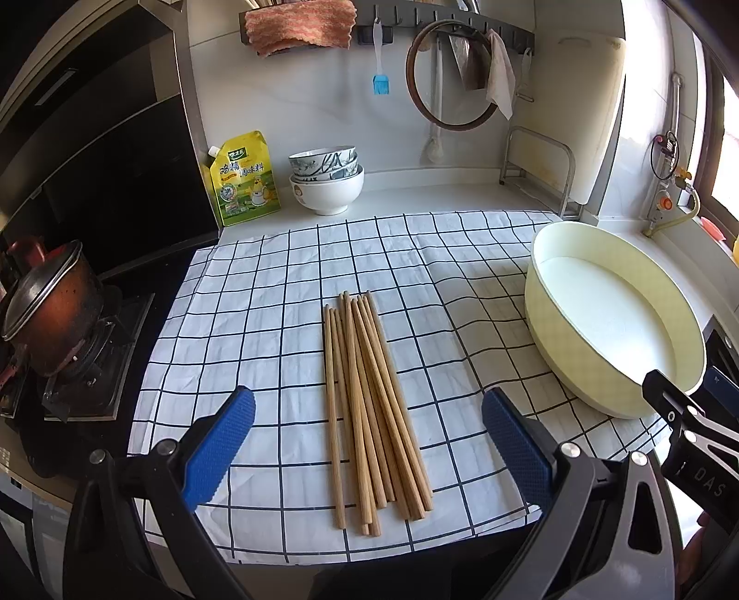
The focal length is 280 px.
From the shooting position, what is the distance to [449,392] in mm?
248

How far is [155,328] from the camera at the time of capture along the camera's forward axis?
0.325 m

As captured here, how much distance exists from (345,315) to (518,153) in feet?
1.899

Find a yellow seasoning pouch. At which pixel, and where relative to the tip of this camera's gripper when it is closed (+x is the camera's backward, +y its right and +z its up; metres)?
(244,180), offset (-0.354, -0.248, 0.293)

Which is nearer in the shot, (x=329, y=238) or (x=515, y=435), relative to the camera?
(x=515, y=435)

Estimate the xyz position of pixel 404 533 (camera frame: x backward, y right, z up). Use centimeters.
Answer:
(-16.2, 2.7, -16.8)

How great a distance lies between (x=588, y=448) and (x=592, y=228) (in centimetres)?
31.7

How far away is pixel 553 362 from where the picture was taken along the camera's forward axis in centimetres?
23.8

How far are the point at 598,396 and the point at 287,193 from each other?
24.19 inches

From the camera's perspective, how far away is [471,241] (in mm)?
426

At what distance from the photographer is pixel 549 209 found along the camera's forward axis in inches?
19.26

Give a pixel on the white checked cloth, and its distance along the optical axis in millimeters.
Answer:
[276, 295], 354 millimeters

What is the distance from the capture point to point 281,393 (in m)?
0.256

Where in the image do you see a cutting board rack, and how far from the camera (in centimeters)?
(571,171), 39.1 centimeters

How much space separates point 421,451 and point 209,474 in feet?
0.606

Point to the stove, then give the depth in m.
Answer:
[129, 339], 0.291 m

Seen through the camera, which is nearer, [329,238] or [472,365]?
[472,365]

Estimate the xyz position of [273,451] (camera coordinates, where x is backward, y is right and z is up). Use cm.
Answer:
(-21.3, -8.2, -12.3)

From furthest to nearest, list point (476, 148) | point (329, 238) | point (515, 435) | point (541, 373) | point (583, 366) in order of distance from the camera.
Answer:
point (476, 148)
point (329, 238)
point (541, 373)
point (583, 366)
point (515, 435)

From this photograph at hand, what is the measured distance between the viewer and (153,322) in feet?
1.094

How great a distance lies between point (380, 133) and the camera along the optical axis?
508 millimetres
